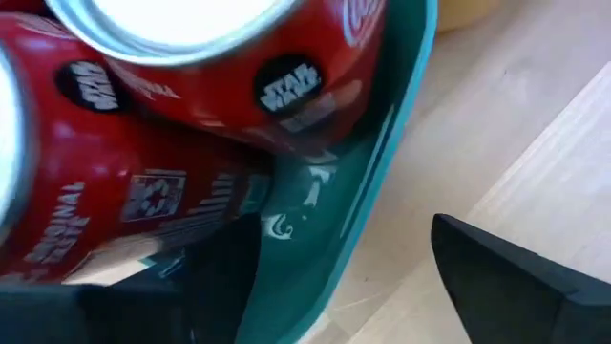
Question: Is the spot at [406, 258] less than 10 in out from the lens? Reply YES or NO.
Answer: YES

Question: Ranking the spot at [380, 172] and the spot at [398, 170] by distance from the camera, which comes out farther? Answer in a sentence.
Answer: When the spot at [380, 172] and the spot at [398, 170] are compared by camera distance, the farther is the spot at [398, 170].

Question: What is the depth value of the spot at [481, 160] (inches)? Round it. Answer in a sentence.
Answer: The estimated depth of the spot at [481, 160] from the camera is 6 in.

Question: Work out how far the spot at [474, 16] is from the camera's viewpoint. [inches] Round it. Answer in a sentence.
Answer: The z-distance from the camera to the spot at [474, 16] is 6 in.

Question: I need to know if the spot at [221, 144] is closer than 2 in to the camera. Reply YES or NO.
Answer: NO

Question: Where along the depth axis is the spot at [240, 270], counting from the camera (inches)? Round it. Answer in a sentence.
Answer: In this image, the depth of the spot at [240, 270] is roughly 3 in.

